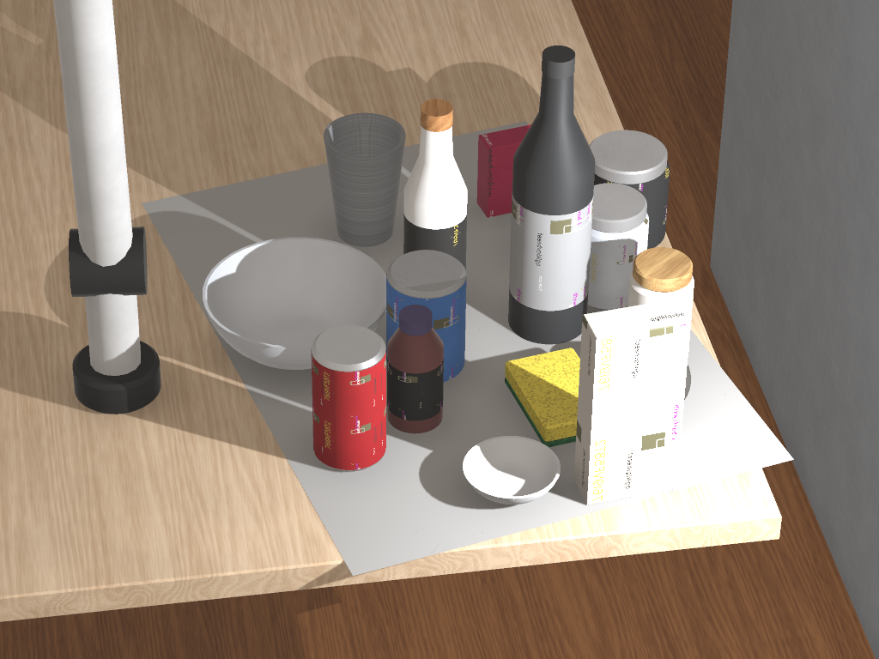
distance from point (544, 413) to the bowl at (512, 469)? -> approx. 0.07 m
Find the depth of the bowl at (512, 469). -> approx. 2.51 m
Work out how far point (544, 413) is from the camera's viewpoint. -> approx. 2.54 m
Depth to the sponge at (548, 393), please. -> approx. 2.57 m
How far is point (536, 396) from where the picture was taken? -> approx. 2.56 m
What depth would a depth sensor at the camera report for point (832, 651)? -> approx. 3.42 m
